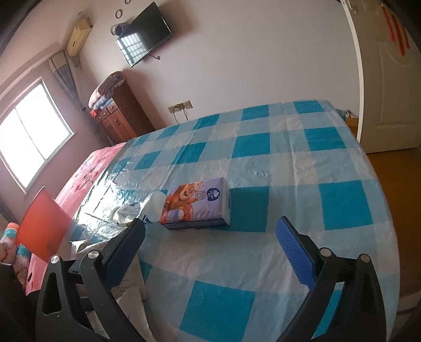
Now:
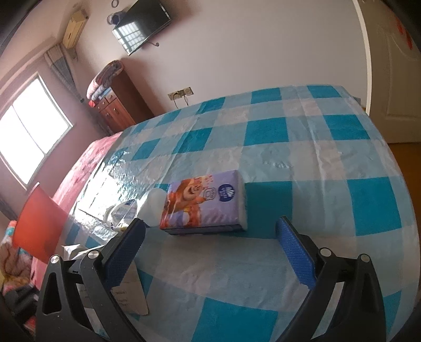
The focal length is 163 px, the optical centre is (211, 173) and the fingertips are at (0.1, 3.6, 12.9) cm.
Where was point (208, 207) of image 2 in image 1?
[198, 205]
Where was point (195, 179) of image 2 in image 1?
[189, 184]
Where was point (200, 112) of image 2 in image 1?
[197, 128]
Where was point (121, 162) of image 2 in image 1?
[124, 171]
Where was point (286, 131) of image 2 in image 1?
[269, 144]
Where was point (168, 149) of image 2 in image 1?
[168, 160]
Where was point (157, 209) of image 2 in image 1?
[158, 207]
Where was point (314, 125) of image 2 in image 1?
[294, 138]
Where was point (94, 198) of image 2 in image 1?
[99, 202]
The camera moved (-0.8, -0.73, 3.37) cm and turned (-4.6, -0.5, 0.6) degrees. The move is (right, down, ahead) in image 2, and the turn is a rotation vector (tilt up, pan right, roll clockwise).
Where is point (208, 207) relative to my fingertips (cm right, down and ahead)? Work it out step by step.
Match in image 1: (198, 205)
Lens distortion: small
Without the rotation = (198, 205) rotated by (4.6, 0.5, -0.6) degrees = (200, 192)
Parallax in y = 192 - 207 = -15 px
Pixels from centre = 192 - 173 = 19 px
Depth = (focal length · move down - pixels from centre · move ahead) / parallax = (163 · (-0.73) - 19 · 3.37) / (-15) = (-118.99 - 64.03) / (-15) = -183.02 / (-15) = 12.2 cm
Right of the camera = (x - centre x) · depth / focal length = (208 - 211) · 12.2 / 163 = -0.2 cm
Down from the camera = (y - centre y) · depth / focal length = (207 - 173) · 12.2 / 163 = 2.5 cm
From the fingertips = (right, down, depth) - fingertips = (-0.2, 2.5, 12.2) - (0.1, 3.6, 12.9) = (-0.3, -1.1, -0.7) cm
If I closed now, would that point be between the fingertips? maybe
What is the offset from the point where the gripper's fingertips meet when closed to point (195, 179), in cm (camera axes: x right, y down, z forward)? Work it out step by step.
Match in image 1: (189, 184)
Lens distortion: small
Without the rotation = (189, 184) rotated by (4.6, 0.5, -0.6) degrees = (191, 171)
Parallax in y = 171 - 179 = -8 px, too small to triangulate
Estimated depth ≈ 13.7 cm
Right of the camera = (x - centre x) · depth / focal length = (195 - 211) · 13.7 / 163 = -1.3 cm
Down from the camera = (y - centre y) · depth / focal length = (179 - 173) · 13.7 / 163 = 0.5 cm
From the fingertips = (right, down, depth) - fingertips = (-1.3, 0.5, 13.7) - (0.1, 3.6, 12.9) = (-1.4, -3.1, 0.8) cm
If I closed now, would that point be between the fingertips? no
